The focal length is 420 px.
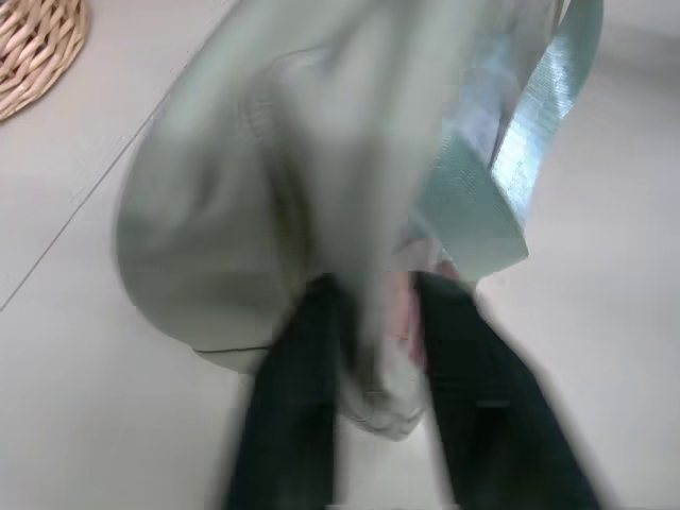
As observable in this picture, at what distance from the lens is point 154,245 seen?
98mm

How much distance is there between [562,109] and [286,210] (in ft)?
0.526

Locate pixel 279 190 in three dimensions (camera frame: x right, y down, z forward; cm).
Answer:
(-1.2, -1.4, 8.8)

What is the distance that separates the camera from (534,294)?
210 mm

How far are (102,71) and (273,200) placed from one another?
0.320 meters

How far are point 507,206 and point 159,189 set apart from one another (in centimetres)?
9.7

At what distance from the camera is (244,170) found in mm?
89

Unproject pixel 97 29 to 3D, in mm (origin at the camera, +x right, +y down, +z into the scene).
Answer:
(-204, -192, 349)

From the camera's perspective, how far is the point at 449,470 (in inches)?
2.89

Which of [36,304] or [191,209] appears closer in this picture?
[191,209]

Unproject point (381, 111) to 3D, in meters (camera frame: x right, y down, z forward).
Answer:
(0.008, -0.028, 0.081)

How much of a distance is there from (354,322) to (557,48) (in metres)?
0.161

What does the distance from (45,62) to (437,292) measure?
0.361m

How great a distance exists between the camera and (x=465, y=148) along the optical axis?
0.109 m

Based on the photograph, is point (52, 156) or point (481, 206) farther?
point (52, 156)

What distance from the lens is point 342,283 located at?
83 millimetres

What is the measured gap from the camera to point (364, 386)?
91 mm

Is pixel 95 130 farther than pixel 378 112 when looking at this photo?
Yes

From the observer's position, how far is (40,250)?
0.258m

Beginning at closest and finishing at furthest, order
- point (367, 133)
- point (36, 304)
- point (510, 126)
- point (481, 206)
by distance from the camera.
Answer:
point (367, 133)
point (481, 206)
point (510, 126)
point (36, 304)

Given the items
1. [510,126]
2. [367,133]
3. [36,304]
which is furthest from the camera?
[36,304]

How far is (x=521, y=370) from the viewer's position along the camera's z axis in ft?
0.229

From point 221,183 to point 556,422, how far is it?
7.7 cm
